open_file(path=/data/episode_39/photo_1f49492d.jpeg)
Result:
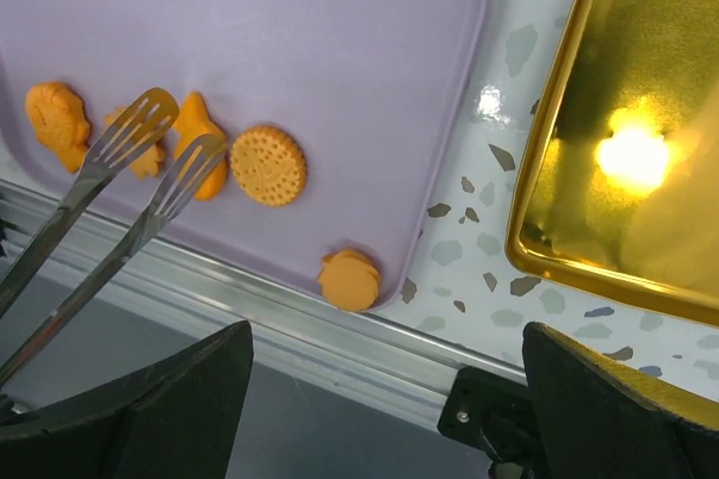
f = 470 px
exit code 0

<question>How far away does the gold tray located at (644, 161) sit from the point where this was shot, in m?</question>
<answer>0.221</answer>
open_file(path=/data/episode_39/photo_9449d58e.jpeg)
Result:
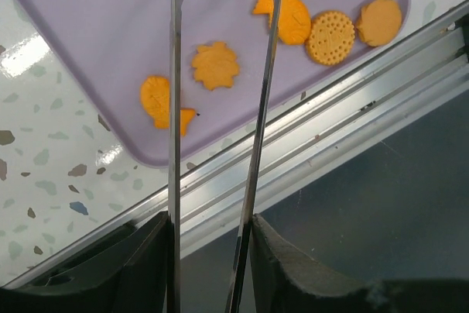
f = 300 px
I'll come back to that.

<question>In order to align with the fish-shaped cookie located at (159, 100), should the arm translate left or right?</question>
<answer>left</answer>
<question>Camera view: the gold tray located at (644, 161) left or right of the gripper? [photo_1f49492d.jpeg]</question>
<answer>right</answer>
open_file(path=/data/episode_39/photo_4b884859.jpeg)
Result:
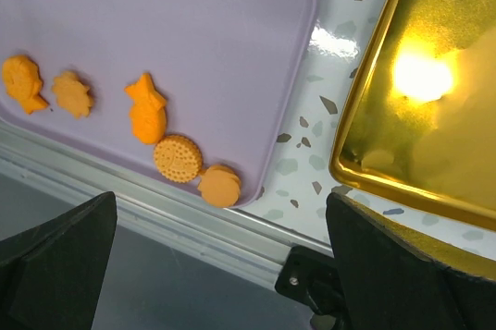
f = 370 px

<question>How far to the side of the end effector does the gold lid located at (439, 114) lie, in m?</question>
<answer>right by 0.150</answer>
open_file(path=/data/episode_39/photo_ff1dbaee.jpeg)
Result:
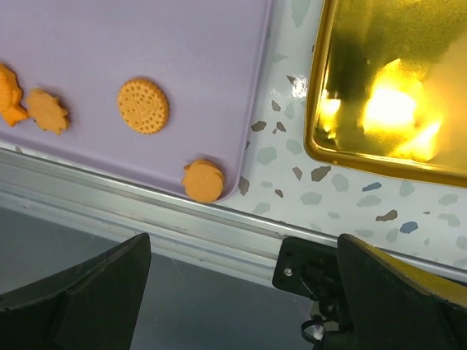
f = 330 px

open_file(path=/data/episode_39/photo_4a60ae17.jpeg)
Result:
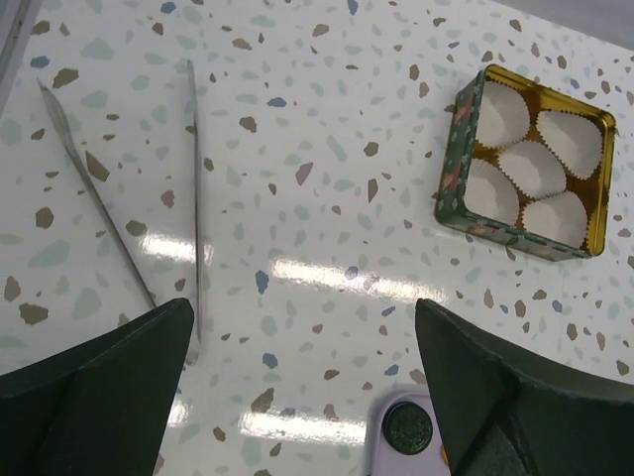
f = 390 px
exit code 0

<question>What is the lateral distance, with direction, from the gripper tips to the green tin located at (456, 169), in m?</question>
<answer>right by 0.147</answer>
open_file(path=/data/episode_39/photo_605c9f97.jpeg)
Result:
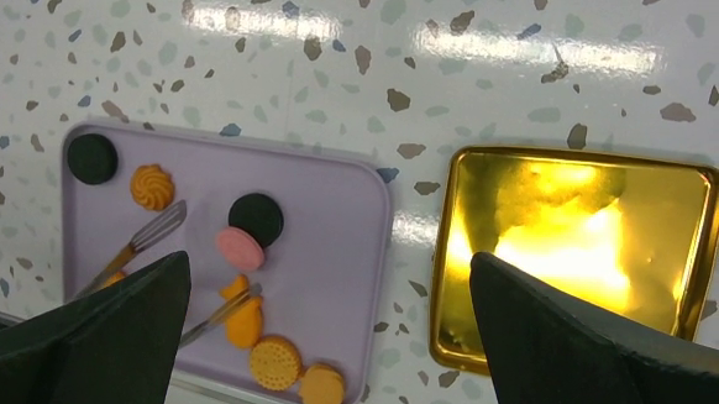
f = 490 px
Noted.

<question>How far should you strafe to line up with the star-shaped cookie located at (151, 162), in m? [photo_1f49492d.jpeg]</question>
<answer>left by 0.153</answer>
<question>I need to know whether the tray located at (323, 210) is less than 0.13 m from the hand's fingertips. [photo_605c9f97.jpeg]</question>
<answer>no</answer>
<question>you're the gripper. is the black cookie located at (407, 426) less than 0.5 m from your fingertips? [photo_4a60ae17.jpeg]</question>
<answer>yes</answer>
